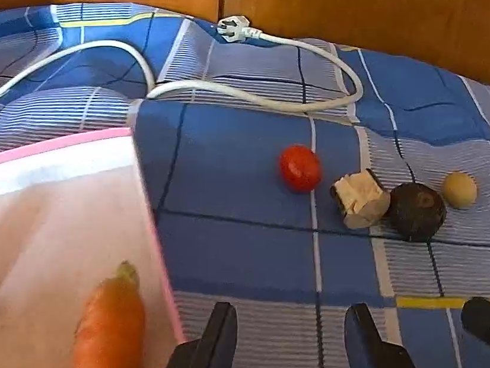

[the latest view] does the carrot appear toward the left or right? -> Left
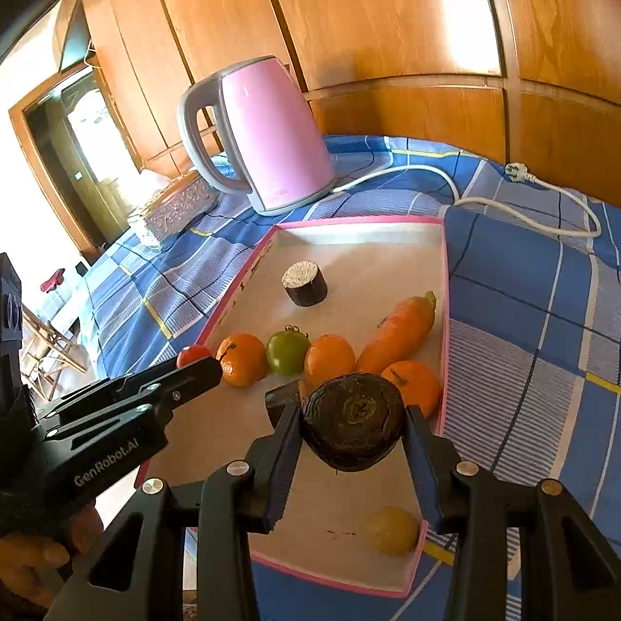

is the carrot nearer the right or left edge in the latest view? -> Right
